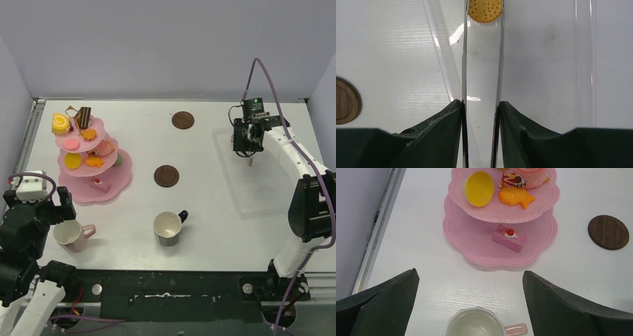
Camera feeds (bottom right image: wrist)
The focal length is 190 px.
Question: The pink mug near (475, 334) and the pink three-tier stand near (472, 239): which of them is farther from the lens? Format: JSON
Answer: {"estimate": "pink three-tier stand"}

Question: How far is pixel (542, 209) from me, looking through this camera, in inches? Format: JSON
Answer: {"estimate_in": 12.6}

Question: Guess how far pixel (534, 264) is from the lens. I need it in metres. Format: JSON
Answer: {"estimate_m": 0.411}

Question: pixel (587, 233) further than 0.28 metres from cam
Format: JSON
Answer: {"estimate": true}

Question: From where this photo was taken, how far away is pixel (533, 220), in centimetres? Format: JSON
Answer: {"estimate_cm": 44.5}

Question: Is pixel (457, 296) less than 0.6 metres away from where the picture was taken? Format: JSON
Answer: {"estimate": true}

